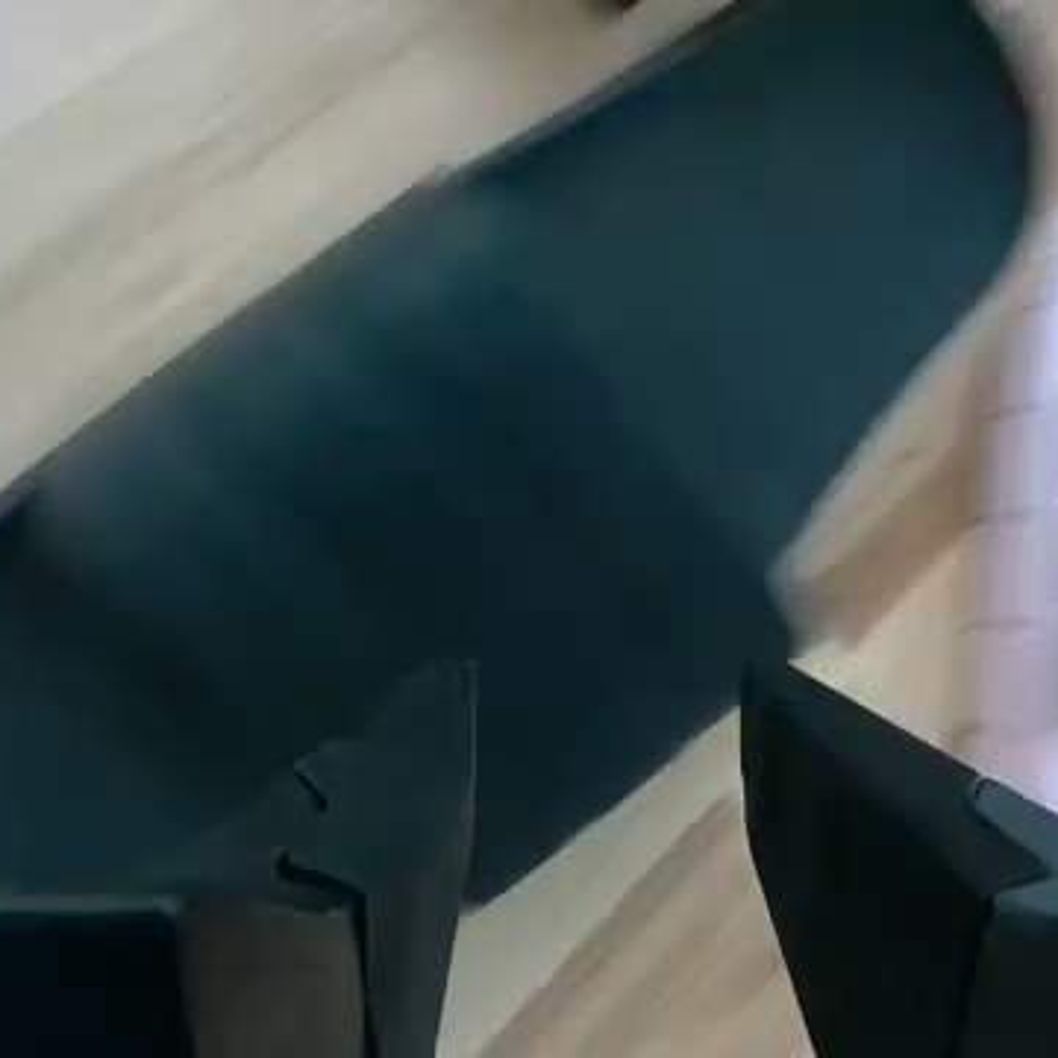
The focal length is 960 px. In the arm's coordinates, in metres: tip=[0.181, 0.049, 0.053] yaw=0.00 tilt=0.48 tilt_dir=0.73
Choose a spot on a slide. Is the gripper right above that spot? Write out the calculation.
Slide: pixel (445, 474)
Going straight down, the gripper lands at: (461, 633)
Error right in the image ≈ -0.003 m
Error up in the image ≈ 0.029 m
Image right, in the arm's axes = (cos(yaw), sin(yaw)) = (cos(0.00), sin(0.00)) = (1.000, 0.000)
Image up, in the arm's axes = (-sin(yaw), cos(yaw)) = (0.000, 1.000)
Move = error right · image right + error up · image up = -0.003 · (1.000, 0.000) + 0.029 · (0.000, 1.000) = (-0.003, 0.029) m
New position = tip + move = (0.181, 0.049) + (-0.003, 0.029) = (0.178, 0.078) m
Distance to move = √((-0.003)² + 0.029²) = 0.029 m
Lined up (within 0.02 m)? 0.029 ≥ 0.02, so no
